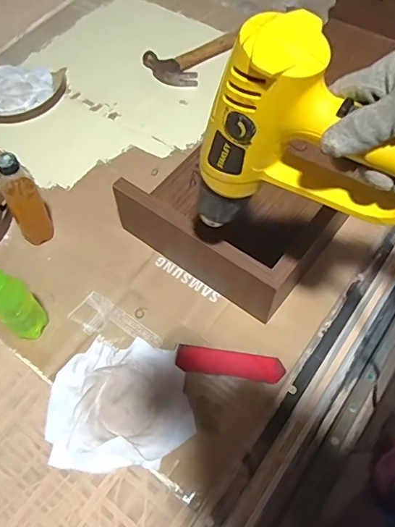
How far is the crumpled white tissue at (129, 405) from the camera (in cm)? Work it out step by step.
Endpoints: (45, 425), (196, 425)
Actual size ~ 20.7 cm
Size in the image = 196 - 45 = 151 px
Focal length ~ 460 px
Depth = focal length * actual size / size in the image = 460 * 20.7 / 151 = 63.1 cm
